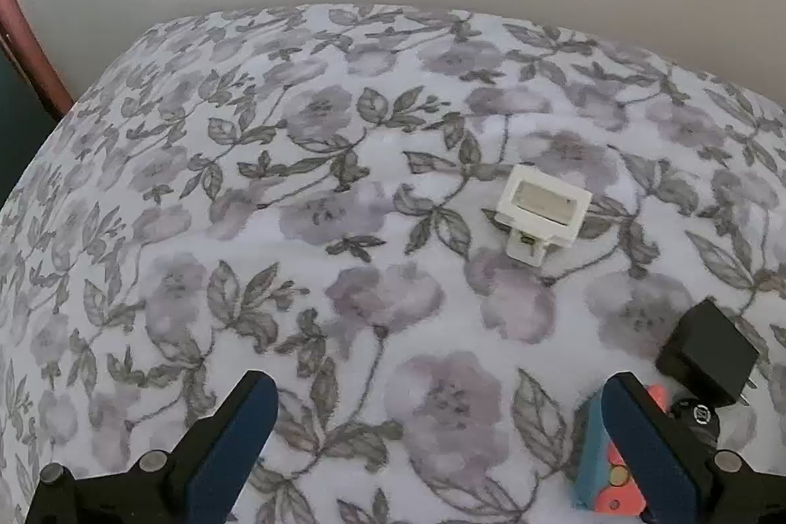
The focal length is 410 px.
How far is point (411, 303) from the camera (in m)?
0.23
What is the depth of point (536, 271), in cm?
23.8
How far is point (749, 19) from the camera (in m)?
0.27
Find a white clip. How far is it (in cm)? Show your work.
Pixel: (544, 211)
Endpoints: (520, 260), (555, 178)
Apparent size = sqrt((555 - 520)^2 + (260 - 178)^2) = 89 px
Actual size ≈ 5.4 cm
Distance = focal length * actual size / apparent size = 410 * 5.4 / 89 = 24.9 cm
